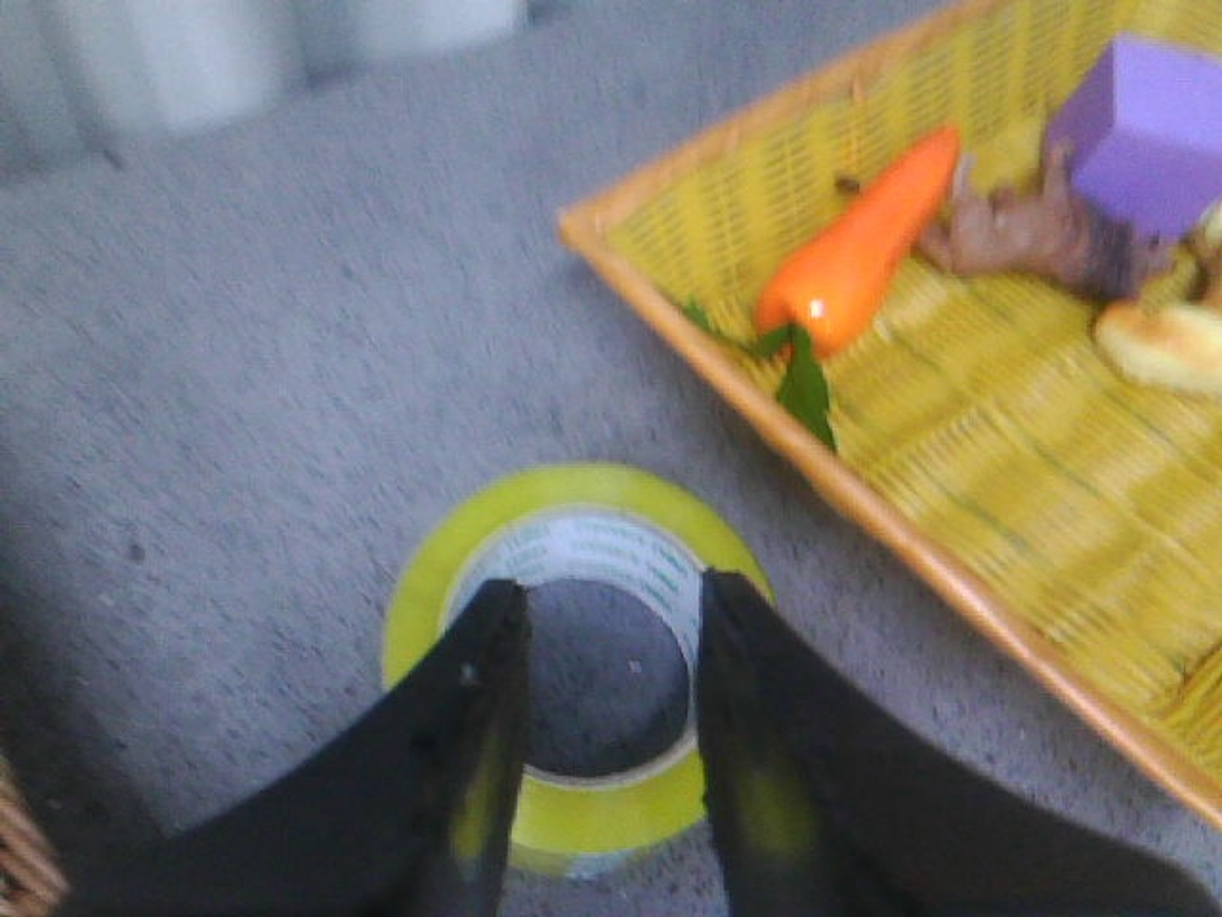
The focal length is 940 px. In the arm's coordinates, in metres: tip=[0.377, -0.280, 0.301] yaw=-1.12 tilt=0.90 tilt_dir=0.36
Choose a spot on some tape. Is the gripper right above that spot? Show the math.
Tape: at (575, 490)
Going straight down, the gripper lands at: (529, 834)
Error right in the picture ≈ 0.008 m
Error up in the picture ≈ 0.095 m
Picture right, in the arm's axes = (cos(yaw), sin(yaw)) = (cos(-1.12), sin(-1.12)) = (0.436, -0.900)
Picture up, in the arm's axes = (-sin(yaw), cos(yaw)) = (0.900, 0.436)
Move = error right × picture right + error up × picture up = 0.008 × (0.436, -0.900) + 0.095 × (0.900, 0.436) = (0.089, 0.034) m
Target = tip + move = (0.377, -0.280) + (0.089, 0.034) = (0.466, -0.246) m
Distance to move = √(0.089² + 0.034²) = 0.095 m
Lined up (within 0.02 m)? 0.095 ≥ 0.02, so no
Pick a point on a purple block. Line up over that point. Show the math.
Purple block: at (1144, 136)
Going straight down, the gripper lands at: (529, 834)
Error right in the picture ≈ 0.232 m
Error up in the picture ≈ 0.266 m
Picture right, in the arm's axes = (cos(yaw), sin(yaw)) = (cos(-1.12), sin(-1.12)) = (0.436, -0.900)
Picture up, in the arm's axes = (-sin(yaw), cos(yaw)) = (0.900, 0.436)
Move = error right × picture right + error up × picture up = 0.232 × (0.436, -0.900) + 0.266 × (0.900, 0.436) = (0.341, -0.093) m
Target = tip + move = (0.377, -0.280) + (0.341, -0.093) = (0.718, -0.373) m
Distance to move = √(0.341² + (-0.093)²) = 0.353 m
Lined up to begin with (within 0.02 m)? 0.353 ≥ 0.02, so no
